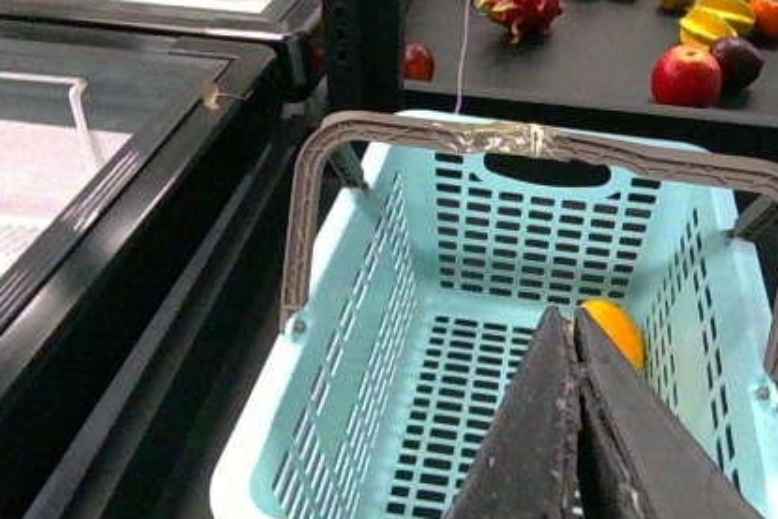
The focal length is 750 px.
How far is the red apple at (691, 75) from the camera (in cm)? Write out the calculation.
True size ≈ 9.4 cm
Edges: (653, 73), (720, 78)
Size in the image = √((720 - 653)² + (78 - 73)²) = 67 px
Distance = focal length · true size / size in the image = 750 · 9.4 / 67 = 105.2 cm
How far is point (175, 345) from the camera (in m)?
0.60
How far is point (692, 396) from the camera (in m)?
0.52
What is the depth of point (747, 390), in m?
0.43
